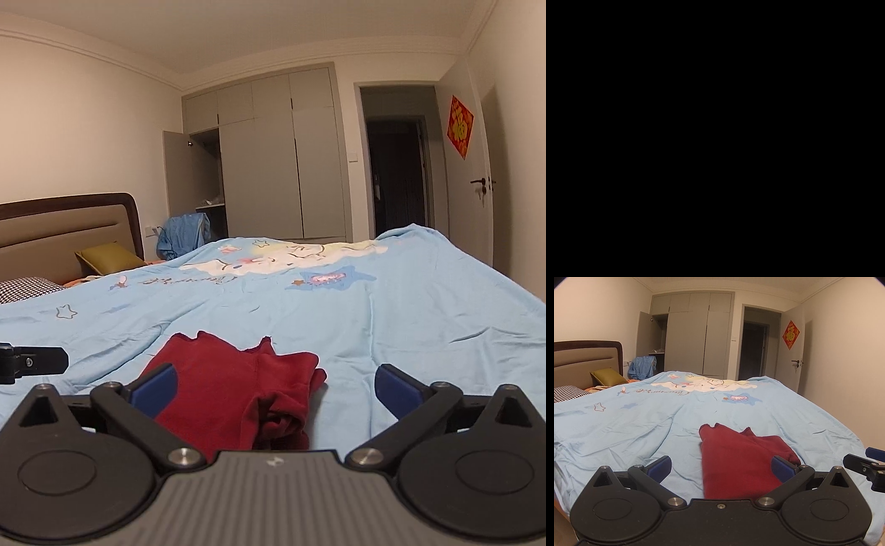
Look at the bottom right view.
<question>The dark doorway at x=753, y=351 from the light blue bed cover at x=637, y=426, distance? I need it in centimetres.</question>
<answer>Looks like 442.2 centimetres.</answer>
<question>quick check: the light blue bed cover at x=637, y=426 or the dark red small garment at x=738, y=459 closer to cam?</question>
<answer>That would be the dark red small garment.</answer>
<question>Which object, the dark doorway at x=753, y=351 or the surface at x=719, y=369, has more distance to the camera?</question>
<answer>My answer is the dark doorway at x=753, y=351.</answer>
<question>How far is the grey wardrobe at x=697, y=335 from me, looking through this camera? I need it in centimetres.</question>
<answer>Its depth is about 268.9 centimetres.</answer>
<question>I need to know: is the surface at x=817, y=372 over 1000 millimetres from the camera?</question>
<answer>Yes</answer>
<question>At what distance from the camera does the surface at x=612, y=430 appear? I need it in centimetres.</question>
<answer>The camera is 45.7 centimetres from the surface at x=612, y=430.</answer>
